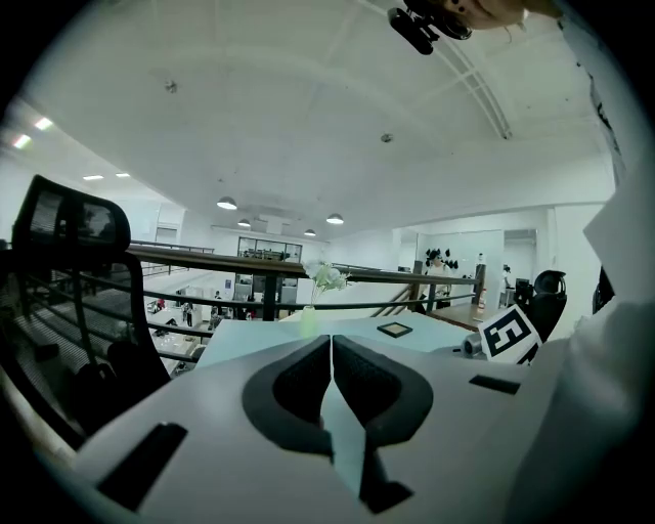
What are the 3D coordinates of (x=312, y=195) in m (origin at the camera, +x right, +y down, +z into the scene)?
(-0.469, -2.026, 4.678)

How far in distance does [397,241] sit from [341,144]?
275.6 centimetres

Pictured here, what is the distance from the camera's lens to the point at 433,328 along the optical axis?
0.703m

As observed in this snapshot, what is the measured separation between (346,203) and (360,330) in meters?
4.942

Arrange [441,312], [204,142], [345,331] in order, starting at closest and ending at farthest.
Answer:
1. [345,331]
2. [441,312]
3. [204,142]

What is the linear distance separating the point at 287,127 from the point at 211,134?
139.3cm

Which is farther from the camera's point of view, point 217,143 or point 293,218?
point 293,218

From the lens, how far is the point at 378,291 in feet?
9.334

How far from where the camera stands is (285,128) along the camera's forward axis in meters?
2.267

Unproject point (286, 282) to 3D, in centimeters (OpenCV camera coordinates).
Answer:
(-205.4, 114.9, 747.8)

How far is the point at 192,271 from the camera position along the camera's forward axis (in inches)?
164.44

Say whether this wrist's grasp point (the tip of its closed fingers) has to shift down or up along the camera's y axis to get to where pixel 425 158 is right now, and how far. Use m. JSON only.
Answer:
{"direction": "up", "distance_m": 2.289}

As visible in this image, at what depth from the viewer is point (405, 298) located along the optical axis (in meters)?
3.106

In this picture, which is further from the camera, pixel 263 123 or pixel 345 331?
pixel 263 123

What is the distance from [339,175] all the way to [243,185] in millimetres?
2691

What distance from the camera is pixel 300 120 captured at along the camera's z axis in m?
2.121

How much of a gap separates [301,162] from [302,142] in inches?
23.39

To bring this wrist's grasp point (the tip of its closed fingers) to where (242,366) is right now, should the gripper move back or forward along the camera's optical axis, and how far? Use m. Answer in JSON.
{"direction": "back", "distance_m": 0.048}

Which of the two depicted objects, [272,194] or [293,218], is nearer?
[272,194]

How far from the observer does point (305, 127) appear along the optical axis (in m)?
2.283

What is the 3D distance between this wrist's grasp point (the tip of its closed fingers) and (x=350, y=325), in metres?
0.641

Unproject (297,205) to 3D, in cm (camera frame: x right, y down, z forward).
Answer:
(-107.6, -195.4, 529.3)

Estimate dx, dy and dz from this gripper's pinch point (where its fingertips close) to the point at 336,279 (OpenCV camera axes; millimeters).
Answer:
(21, 14, 407)

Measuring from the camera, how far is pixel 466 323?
30.87 inches

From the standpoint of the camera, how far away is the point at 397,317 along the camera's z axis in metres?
0.852

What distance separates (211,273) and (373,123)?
256.33 inches

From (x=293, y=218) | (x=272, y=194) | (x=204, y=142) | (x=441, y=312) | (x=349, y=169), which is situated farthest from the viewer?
(x=293, y=218)
